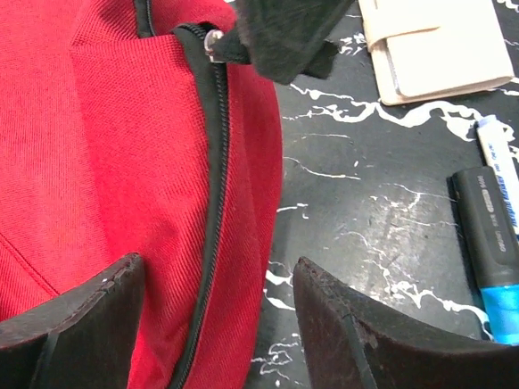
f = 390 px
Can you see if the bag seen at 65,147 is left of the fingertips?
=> yes
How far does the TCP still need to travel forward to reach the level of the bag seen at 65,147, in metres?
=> roughly 0.080 metres
